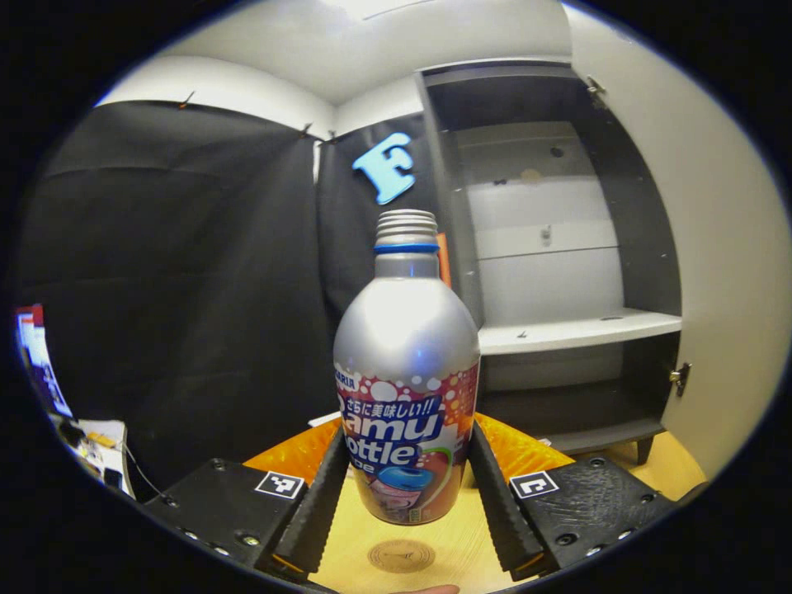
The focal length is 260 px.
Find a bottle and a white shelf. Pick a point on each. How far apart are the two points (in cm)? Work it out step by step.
Bottle: at (408, 388), depth: about 8.5 cm
White shelf: at (576, 332), depth: about 30.4 cm
Gap across the image: about 21.6 cm
Depth gap = 30.4 - 8.5 = 21.9 cm
Straight-line distance = sqrt(gap across the image^2 + depth gap^2) = sqrt(21.6^2 + 21.9^2) = 30.8 cm
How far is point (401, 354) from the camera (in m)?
0.086
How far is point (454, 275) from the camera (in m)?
0.318
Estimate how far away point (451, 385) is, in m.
0.090
